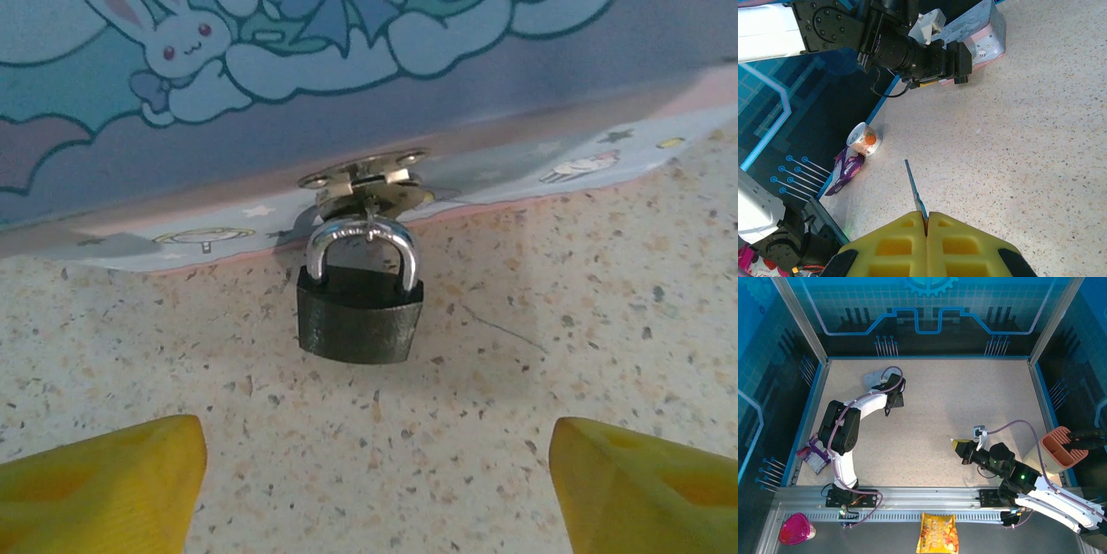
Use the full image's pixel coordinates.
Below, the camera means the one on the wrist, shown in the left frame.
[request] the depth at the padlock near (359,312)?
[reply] Approx. 0.110m.
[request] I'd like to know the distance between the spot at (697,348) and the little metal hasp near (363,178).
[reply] Approx. 0.112m.
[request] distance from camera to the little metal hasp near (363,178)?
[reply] Approx. 0.080m.
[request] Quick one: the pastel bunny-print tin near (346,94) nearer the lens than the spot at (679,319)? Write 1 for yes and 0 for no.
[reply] 1
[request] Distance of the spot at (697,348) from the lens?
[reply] Approx. 0.127m.
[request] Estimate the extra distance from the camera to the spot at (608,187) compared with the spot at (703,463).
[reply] Approx. 0.064m.
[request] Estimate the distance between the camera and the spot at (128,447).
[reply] Approx. 0.075m.
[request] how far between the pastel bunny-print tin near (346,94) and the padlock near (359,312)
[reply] Approx. 0.056m.
